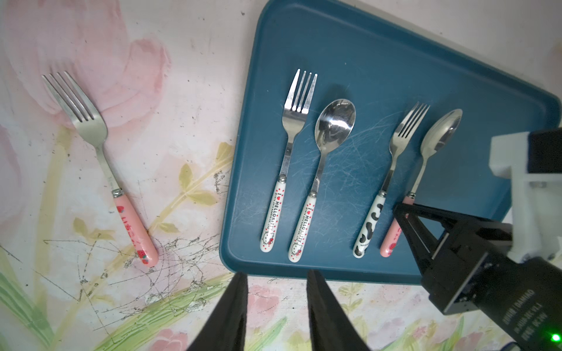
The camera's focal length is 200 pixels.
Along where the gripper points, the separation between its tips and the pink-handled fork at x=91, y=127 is 10.6 centimetres.
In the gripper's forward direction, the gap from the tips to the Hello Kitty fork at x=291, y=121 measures 12.7 centimetres.
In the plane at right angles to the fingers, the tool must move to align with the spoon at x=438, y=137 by 17.2 centimetres right and 2.4 centimetres up.
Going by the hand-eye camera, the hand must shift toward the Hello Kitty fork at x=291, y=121 up.
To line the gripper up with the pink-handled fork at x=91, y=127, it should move 16.1 centimetres left and 4.3 centimetres up.
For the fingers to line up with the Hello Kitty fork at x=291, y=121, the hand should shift 1.3 centimetres right.
